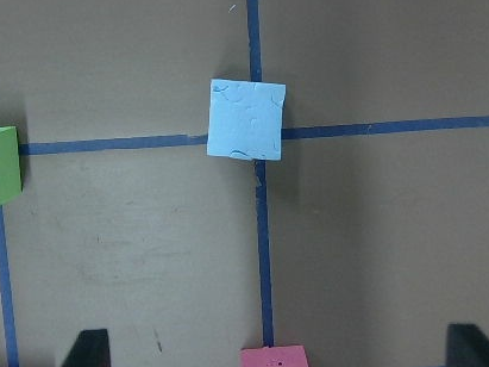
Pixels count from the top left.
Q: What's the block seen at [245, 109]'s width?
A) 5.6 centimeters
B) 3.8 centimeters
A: A
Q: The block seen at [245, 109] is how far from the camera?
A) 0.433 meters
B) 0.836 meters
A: A
